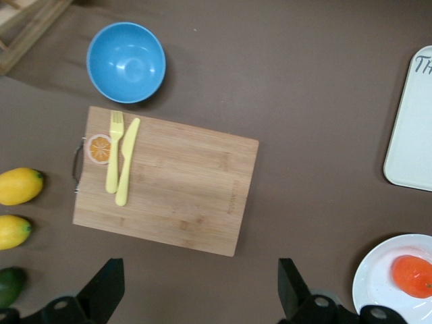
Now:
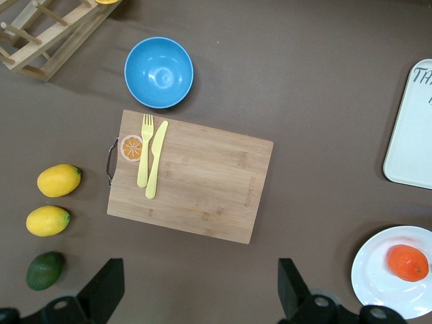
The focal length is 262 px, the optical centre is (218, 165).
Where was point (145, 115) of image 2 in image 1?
[114, 112]
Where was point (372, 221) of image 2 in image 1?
[373, 229]
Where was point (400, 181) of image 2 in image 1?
[403, 184]
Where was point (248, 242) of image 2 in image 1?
[232, 254]
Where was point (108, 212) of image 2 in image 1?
[74, 222]
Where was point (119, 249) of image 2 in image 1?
[89, 263]
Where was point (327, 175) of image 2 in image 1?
[321, 177]
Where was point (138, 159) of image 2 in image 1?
[106, 162]
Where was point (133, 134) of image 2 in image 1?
[101, 133]
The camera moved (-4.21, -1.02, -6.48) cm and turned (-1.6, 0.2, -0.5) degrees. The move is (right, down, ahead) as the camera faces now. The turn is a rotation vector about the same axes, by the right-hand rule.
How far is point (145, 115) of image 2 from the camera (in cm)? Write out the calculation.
Match in image 1: (114, 112)
Lens distortion: small
Corrected for the turn = (114, 112) rotated by (1.6, -0.2, 0.5) degrees = (113, 103)
Disparity in x = 113 − 145 = -32 px
Pixels from centre = 113 − 218 = -105 px
Depth = (focal length × move right − pixels from centre × move ahead) / disparity = (262 × (-4.21) − (-105) × (-6.48)) / (-32) = (-1103.02 − 680.4) / (-32) = -1783.42 / (-32) = 55.7 cm
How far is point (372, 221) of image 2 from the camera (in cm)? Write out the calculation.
Match in image 1: (373, 229)
Lens distortion: small
Corrected for the turn = (373, 229) rotated by (1.6, -0.2, 0.5) degrees = (370, 223)
Disparity in x = 370 − 372 = -2 px, too small to triangulate
Depth ≈ 59.6 cm
